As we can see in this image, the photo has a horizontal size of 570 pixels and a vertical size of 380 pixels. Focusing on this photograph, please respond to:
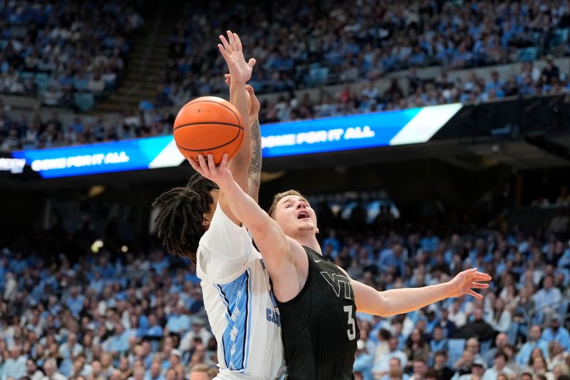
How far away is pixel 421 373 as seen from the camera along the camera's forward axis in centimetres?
1122

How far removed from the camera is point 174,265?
20062mm

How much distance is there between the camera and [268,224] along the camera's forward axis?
3.74m

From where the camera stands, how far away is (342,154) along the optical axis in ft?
58.7

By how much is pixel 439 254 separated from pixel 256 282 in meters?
12.2

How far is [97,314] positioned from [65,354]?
5.96 ft

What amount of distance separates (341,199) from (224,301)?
19.2 metres

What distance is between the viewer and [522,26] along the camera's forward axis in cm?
1964

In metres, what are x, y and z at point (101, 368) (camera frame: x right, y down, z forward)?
(-3.18, 3.10, 14.55)

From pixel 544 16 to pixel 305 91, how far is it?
6136mm

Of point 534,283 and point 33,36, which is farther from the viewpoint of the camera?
point 33,36

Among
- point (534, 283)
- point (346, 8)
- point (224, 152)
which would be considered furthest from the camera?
point (346, 8)

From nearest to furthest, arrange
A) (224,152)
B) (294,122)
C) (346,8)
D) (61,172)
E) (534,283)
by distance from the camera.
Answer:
(224,152), (534,283), (294,122), (61,172), (346,8)

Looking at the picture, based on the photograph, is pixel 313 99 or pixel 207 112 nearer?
pixel 207 112

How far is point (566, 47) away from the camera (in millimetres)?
18484

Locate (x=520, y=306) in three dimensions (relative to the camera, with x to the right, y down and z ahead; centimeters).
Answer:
(360, 177, 1284)

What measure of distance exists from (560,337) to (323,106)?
8.73 m

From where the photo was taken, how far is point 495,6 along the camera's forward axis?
827 inches

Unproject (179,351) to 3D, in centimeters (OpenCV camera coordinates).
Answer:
(-184, 282, 1467)

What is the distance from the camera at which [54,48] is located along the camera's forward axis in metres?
26.7

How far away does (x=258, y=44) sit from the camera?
25.8 meters

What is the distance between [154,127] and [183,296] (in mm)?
5396

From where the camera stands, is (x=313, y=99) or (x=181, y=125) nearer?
(x=181, y=125)
